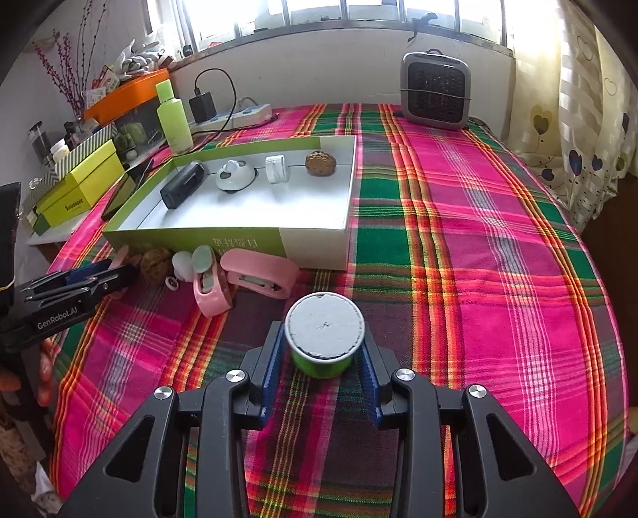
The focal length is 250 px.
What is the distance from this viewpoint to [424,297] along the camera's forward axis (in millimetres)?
138

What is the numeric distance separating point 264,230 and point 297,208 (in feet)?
0.237

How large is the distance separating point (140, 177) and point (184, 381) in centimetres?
36.9

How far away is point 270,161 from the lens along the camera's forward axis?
21.7 centimetres

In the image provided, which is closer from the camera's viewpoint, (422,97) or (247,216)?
(247,216)

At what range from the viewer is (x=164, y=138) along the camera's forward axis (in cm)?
53.8

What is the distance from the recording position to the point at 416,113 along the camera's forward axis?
32.0cm

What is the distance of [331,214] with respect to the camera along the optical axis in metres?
0.194

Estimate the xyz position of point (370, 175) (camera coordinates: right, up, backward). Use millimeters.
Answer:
(54, 93, -232)

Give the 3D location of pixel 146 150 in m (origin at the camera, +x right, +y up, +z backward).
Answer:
(-0.463, 0.317, -0.492)

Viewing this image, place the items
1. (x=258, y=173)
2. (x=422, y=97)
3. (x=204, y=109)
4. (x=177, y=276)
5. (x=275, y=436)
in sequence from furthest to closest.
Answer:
(x=204, y=109)
(x=422, y=97)
(x=258, y=173)
(x=177, y=276)
(x=275, y=436)

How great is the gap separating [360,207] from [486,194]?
13.9 centimetres

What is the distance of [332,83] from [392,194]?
480 millimetres

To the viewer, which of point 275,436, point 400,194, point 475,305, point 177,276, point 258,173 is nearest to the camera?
point 275,436

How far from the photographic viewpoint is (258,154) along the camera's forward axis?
0.819ft

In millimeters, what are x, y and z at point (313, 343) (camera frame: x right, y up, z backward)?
(-1, -31, -97)

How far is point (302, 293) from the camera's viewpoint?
0.151 meters

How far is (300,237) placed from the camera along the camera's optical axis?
0.456ft

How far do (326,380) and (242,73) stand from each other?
707 mm

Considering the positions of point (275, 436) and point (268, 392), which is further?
point (275, 436)

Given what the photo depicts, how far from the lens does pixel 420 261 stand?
156 mm

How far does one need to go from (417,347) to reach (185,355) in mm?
137

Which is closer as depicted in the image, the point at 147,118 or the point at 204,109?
the point at 204,109
